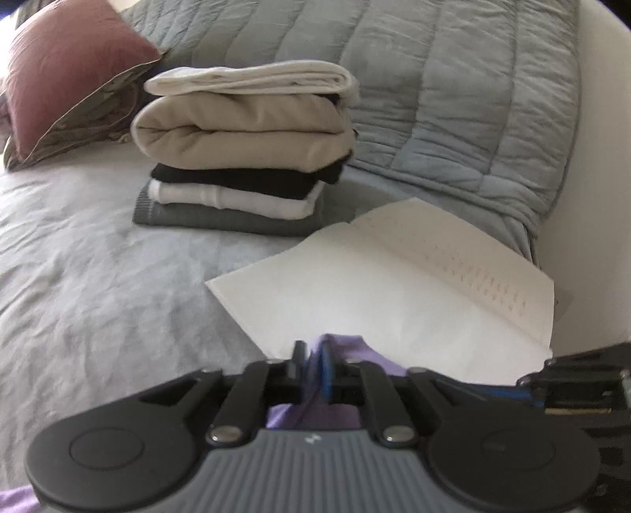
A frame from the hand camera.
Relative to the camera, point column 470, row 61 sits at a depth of 315mm.
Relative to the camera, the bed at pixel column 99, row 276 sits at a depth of 197mm.
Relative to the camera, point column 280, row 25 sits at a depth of 442mm.
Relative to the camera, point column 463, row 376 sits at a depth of 160mm.
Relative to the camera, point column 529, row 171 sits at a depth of 338mm.
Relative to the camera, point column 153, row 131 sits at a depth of 210mm.
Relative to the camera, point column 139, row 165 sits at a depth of 416mm.
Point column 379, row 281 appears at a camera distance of 224mm.
